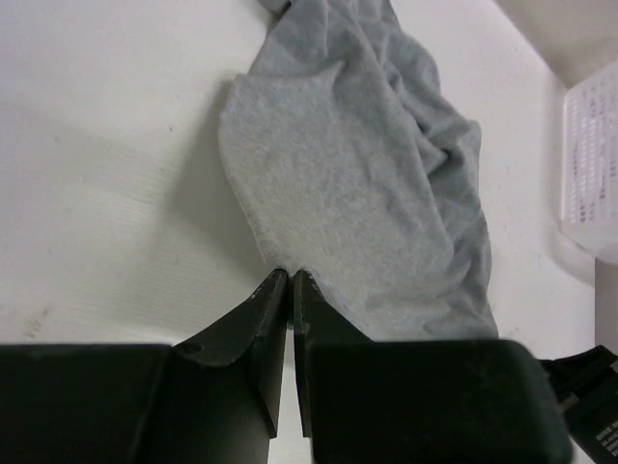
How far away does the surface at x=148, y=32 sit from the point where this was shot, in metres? I'd estimate 0.252 m.
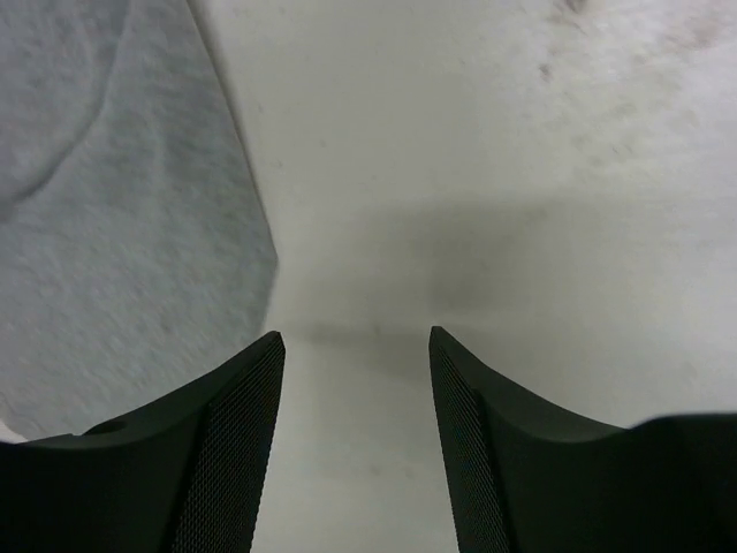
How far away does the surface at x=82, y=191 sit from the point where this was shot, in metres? I'd estimate 0.205 m.
